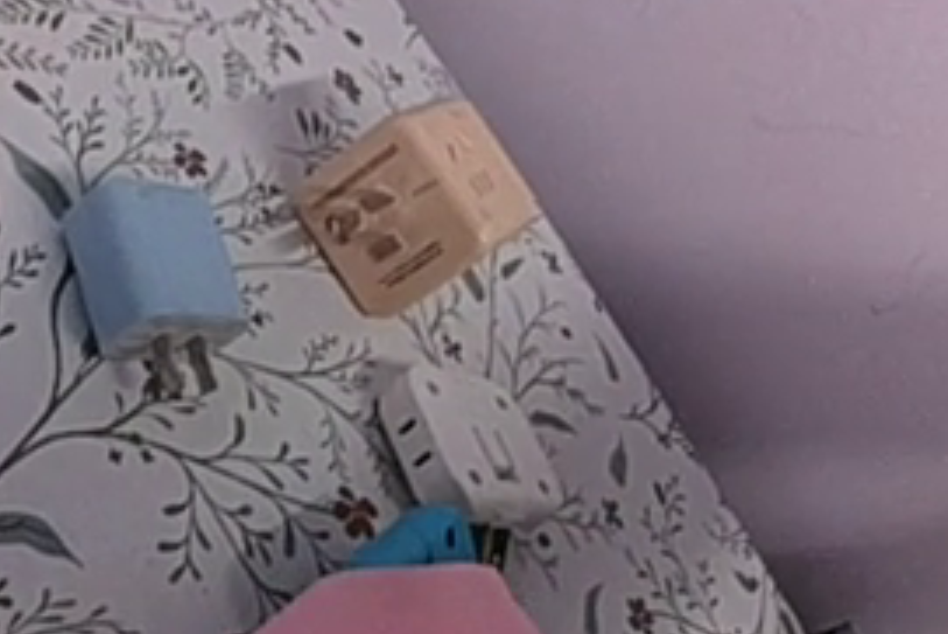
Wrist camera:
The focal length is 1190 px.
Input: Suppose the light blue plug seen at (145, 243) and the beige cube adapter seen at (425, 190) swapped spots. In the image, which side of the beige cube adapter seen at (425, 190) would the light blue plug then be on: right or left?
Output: right
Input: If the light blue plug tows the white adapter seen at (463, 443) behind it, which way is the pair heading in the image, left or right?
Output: left
